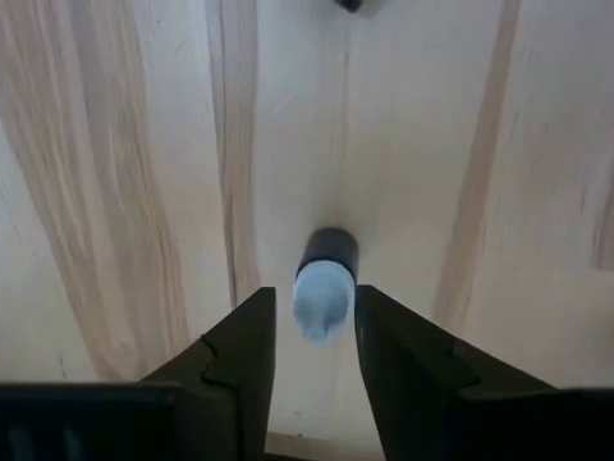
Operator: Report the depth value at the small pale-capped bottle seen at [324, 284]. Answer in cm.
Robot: Estimated at 11.1 centimeters.
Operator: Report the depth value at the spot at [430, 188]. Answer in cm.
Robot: Estimated at 13.6 centimeters.
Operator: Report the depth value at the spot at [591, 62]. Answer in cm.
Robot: Estimated at 11.5 centimeters.
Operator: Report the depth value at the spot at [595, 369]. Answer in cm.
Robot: Estimated at 15.3 centimeters.
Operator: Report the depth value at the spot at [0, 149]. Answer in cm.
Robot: Estimated at 15.6 centimeters.
